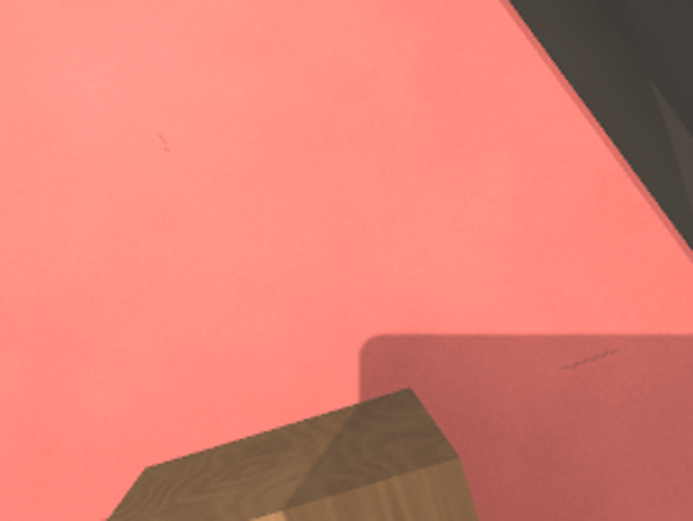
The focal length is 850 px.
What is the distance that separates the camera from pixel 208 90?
0.151 metres

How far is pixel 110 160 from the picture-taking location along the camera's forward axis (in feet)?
0.495

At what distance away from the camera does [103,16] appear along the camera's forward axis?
0.493 feet

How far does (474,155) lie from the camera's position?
6.05 inches

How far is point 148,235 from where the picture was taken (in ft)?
0.497

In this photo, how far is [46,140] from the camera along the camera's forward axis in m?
0.150

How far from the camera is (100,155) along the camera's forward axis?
0.495 feet

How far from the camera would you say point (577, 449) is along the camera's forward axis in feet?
0.511

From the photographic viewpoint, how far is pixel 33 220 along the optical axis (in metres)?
0.150

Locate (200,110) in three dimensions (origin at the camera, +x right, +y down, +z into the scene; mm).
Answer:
(-26, -26, 151)
